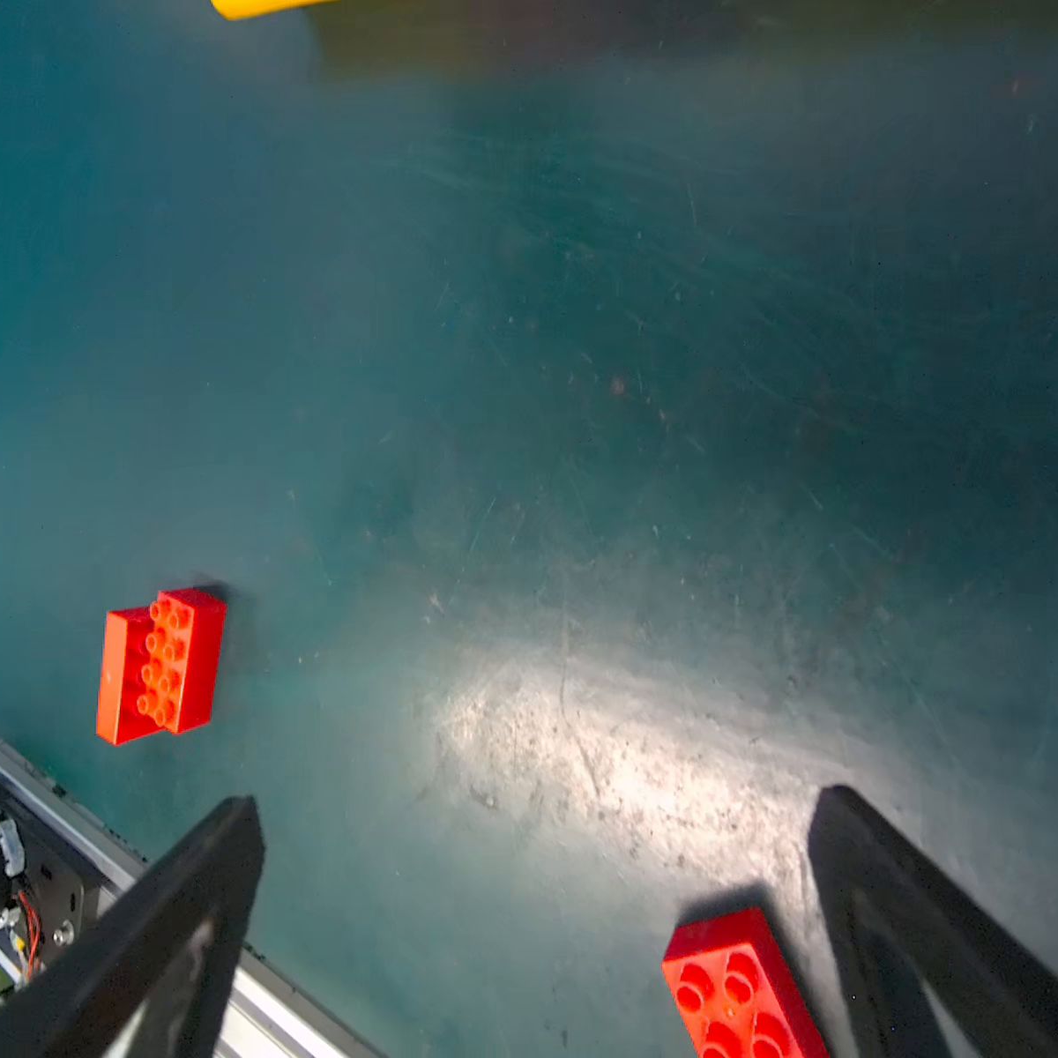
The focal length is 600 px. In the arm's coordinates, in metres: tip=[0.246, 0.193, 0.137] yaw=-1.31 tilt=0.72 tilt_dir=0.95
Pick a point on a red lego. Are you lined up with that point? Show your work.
Red lego: pixel (736, 990)
Where the gripper would land if lowered straight down: (681, 672)
Gap right in the picture: about 0.018 m
Gap up in the picture: about -0.081 m
Picture right, in the arm's axes = (cos(yaw), sin(yaw)) = (cos(-1.31), sin(-1.31)) = (0.258, -0.966)
Picture up, in the arm's axes = (-sin(yaw), cos(yaw)) = (0.966, 0.258)
Move = gap right * picture right + gap up * picture up = 0.018 * (0.258, -0.966) + (-0.081) * (0.966, 0.258) = (-0.074, -0.038) m
Goal = tip + move = (0.246, 0.193) + (-0.074, -0.038) = (0.172, 0.155) m
Distance to move = sqrt((-0.074)^2 + (-0.038)^2) = 0.083 m
Lined up (within 0.02 m)? 0.083 >= 0.02, so no
